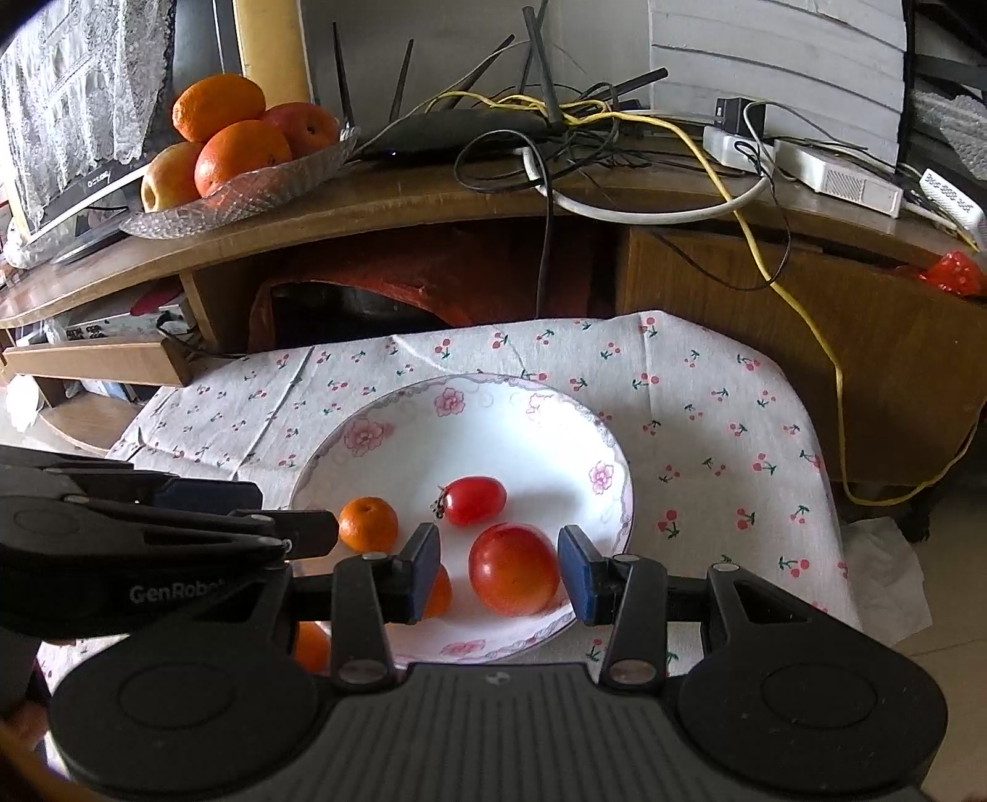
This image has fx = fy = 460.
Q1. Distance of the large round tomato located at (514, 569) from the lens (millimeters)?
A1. 186

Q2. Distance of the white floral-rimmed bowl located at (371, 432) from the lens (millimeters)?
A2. 282

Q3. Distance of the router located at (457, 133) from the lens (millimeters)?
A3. 367

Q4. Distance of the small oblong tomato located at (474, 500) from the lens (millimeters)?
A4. 234

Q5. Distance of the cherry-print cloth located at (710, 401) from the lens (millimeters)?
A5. 290

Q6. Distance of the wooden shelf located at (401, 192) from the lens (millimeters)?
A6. 303

